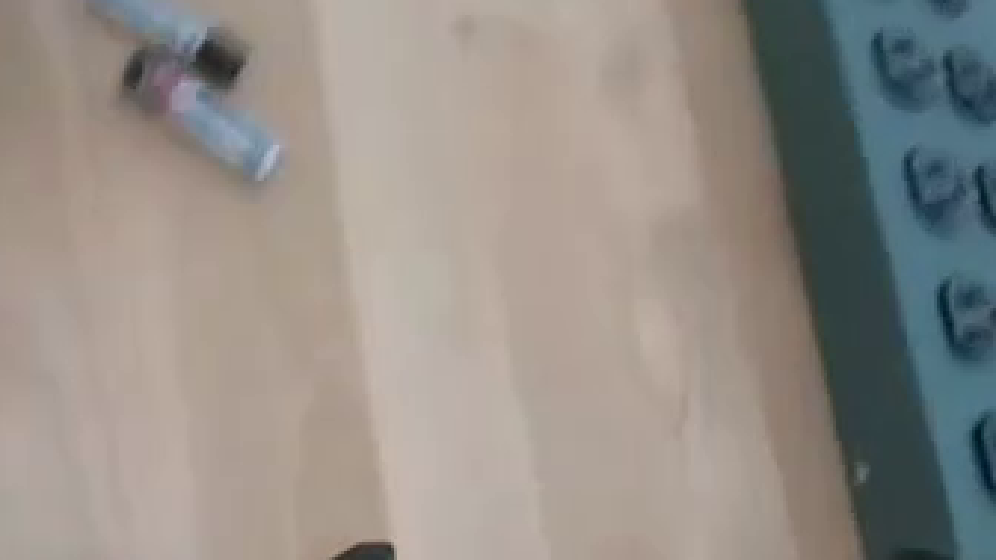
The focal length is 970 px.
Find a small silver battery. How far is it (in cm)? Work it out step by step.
Location: (158, 81)
Opposite edges: (131, 57), (269, 174)
Apparent span = sqrt((269 - 131)^2 + (174 - 57)^2) = 181 px
True span: about 4.4 cm
Distance from the camera = focal length * true span / apparent span = 970 * 4.4 / 181 = 23.6 cm
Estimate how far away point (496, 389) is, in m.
0.279
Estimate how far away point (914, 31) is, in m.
0.367
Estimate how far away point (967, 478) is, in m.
0.311
